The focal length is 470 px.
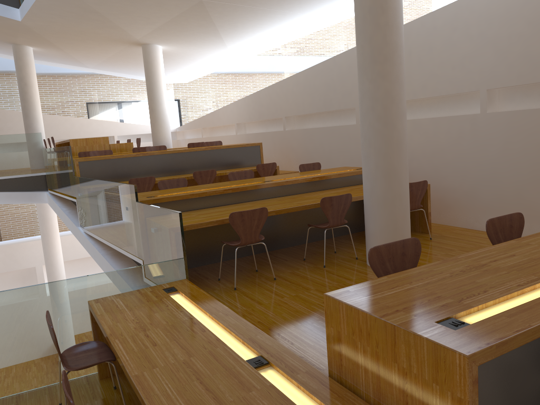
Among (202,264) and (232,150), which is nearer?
(202,264)

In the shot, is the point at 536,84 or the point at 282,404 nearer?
the point at 282,404

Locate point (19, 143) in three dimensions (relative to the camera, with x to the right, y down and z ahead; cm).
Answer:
(-471, -112, 881)

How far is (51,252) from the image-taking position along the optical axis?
11.6 m

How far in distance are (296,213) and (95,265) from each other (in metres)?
10.7

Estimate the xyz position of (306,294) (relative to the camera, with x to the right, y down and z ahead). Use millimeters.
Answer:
(304, 763, 3877)

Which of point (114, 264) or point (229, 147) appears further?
point (229, 147)

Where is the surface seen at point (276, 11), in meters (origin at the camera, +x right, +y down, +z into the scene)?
(0.10, -3.10, 7.60)

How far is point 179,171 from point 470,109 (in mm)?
4483

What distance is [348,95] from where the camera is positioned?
24.1 ft

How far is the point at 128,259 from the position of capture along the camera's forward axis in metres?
5.89

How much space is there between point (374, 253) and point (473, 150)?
365cm

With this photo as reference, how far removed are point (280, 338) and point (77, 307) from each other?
61.4 inches

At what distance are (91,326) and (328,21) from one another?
20.4 feet

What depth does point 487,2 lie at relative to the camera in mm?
5125

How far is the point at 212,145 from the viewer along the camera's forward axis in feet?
29.8

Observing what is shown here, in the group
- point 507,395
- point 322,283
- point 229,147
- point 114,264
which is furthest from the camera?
point 229,147

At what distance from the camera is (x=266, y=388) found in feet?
6.77

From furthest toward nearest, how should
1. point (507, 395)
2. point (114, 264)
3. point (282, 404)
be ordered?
1. point (114, 264)
2. point (282, 404)
3. point (507, 395)

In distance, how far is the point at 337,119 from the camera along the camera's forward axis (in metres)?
8.03

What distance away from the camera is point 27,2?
7.78 meters

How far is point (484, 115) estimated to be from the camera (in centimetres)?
533

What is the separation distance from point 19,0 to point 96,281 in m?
7.73
